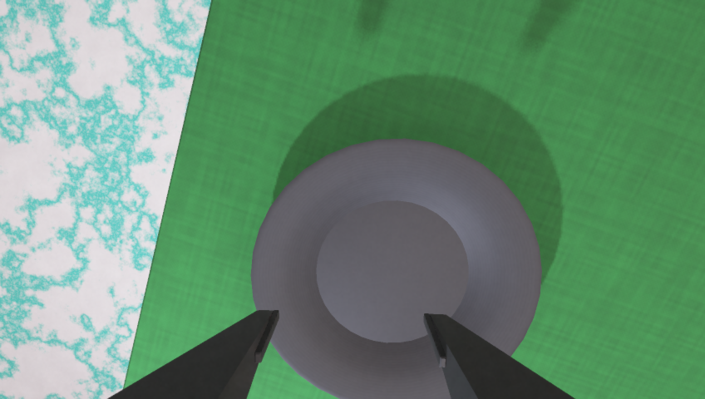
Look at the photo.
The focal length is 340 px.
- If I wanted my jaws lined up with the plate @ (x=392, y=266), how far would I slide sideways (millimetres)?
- right: 24 mm
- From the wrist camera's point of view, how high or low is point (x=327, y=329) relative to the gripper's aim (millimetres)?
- down: 43 mm
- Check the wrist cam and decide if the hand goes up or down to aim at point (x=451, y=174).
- up
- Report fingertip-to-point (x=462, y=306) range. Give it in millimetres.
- 92 mm
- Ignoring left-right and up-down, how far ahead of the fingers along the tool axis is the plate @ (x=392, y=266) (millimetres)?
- 60 mm
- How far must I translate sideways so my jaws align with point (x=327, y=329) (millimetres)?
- left: 16 mm
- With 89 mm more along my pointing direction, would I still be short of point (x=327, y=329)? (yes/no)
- no
